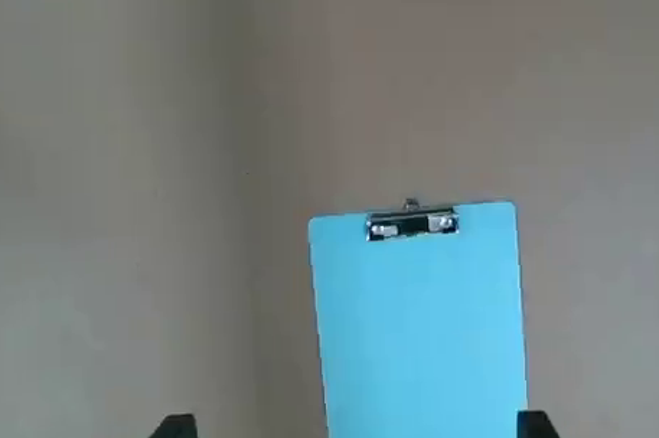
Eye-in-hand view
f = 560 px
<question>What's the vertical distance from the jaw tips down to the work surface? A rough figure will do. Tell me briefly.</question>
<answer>To bring its tips level with the work surface, the hand must descend 0.44 m.</answer>
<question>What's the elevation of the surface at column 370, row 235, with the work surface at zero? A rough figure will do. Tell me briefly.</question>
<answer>Measured up from the work surface, the surface at column 370, row 235 is at 0.00 m.</answer>
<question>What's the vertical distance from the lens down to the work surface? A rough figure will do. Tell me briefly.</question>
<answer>The camera is 0.59 m above the work surface.</answer>
